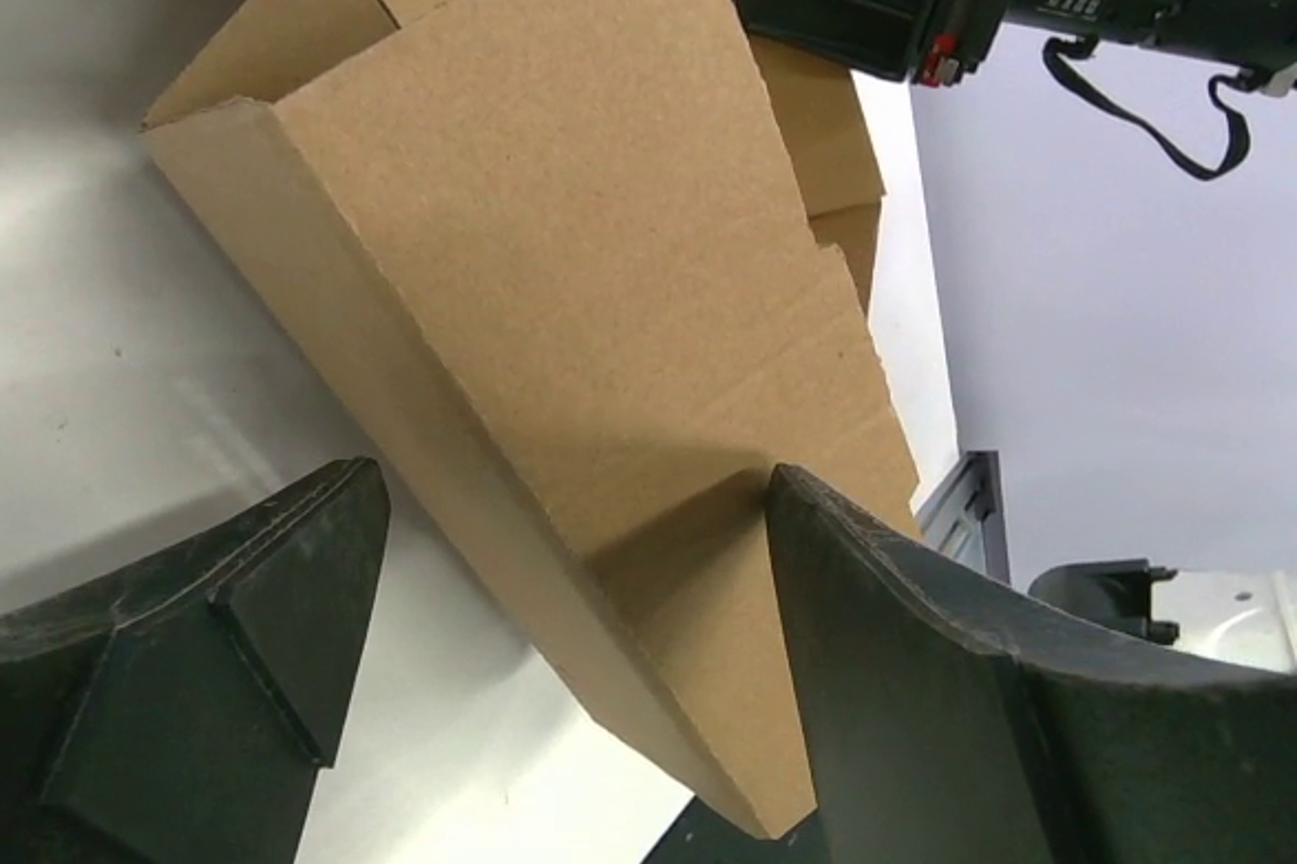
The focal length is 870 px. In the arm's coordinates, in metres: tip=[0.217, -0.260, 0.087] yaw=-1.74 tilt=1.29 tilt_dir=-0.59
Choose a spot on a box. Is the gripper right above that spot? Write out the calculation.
Box: pixel (571, 217)
Going straight down, the gripper lands at: (568, 463)
Gap right in the image ≈ -0.026 m
Gap up in the image ≈ 0.033 m
Image right, in the arm's axes = (cos(yaw), sin(yaw)) = (cos(-1.74), sin(-1.74)) = (-0.168, -0.986)
Image up, in the arm's axes = (-sin(yaw), cos(yaw)) = (0.986, -0.168)
Move = gap right × image right + gap up × image up = -0.026 × (-0.168, -0.986) + 0.033 × (0.986, -0.168) = (0.037, 0.020) m
New position = tip + move = (0.217, -0.260) + (0.037, 0.020) = (0.254, -0.240) m
Distance to move = √(0.037² + 0.020²) = 0.042 m
Lined up (within 0.02 m)? 0.042 ≥ 0.02, so no
